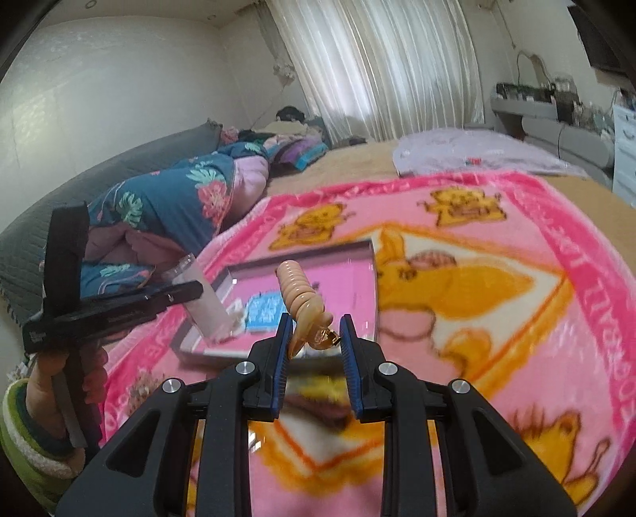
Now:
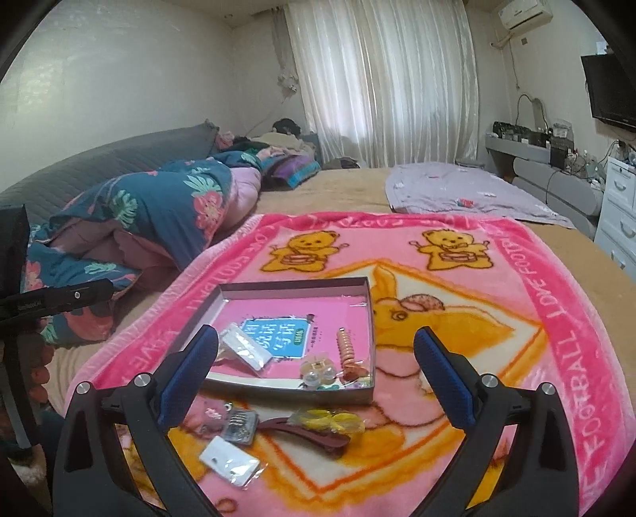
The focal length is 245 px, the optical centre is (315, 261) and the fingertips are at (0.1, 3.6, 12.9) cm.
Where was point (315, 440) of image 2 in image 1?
[313, 411]
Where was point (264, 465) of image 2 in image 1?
[261, 439]
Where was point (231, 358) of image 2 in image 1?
[236, 334]
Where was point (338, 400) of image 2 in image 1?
[339, 366]
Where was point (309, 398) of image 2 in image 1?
[308, 366]
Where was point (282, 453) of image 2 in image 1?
[281, 426]
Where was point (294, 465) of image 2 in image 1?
[292, 440]
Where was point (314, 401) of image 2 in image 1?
[315, 370]
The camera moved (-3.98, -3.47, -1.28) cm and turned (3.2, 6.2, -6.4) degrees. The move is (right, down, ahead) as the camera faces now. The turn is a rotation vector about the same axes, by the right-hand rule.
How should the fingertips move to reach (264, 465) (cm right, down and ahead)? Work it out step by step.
Match in image 1: (261, 439)
Lens distortion: large, but it has little effect on this depth
With the camera's turn undone = (261, 439) rotated by (-3.2, -6.2, 6.4) degrees = (207, 458)
Disparity in x = 207 - 264 = -57 px
Pixels from centre = 207 - 315 = -108 px
Depth = (focal length * move right - pixels from centre * move ahead) / disparity = (245 * (-3.98) - (-108) * (-1.28)) / (-57) = (-975.1 - 138.24) / (-57) = -1113.34 / (-57) = 19.5 cm
Right of the camera: about -5.7 cm
Down from the camera: about 22.5 cm
Offset = (right, down, depth) - fingertips = (-5.7, 22.5, 19.5) - (0.1, 3.6, 12.9) = (-5.8, 18.9, 6.6) cm
Between the fingers? no
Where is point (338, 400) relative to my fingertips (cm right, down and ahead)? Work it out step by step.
Match in image 1: (339, 366)
Lens distortion: too large to triangulate
Depth by eye: about 24.8 cm
Right of the camera: about 2.7 cm
Down from the camera: about 16.0 cm
Offset = (right, down, depth) - fingertips = (2.7, 16.0, 24.8) - (0.1, 3.6, 12.9) = (2.6, 12.4, 11.9) cm
Between the fingers? no
